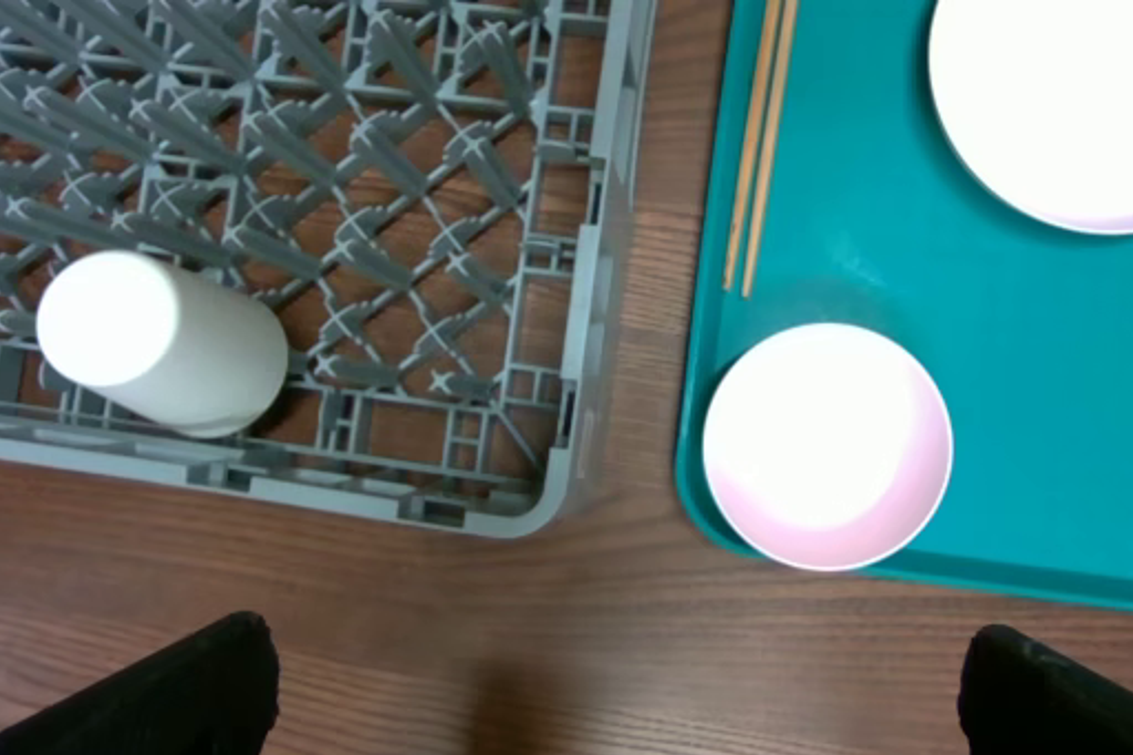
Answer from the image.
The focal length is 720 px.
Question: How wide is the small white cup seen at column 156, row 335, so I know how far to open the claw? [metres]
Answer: 0.064 metres

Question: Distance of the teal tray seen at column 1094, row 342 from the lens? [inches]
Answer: 15.3 inches

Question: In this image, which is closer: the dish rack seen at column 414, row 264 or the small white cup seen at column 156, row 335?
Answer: the small white cup

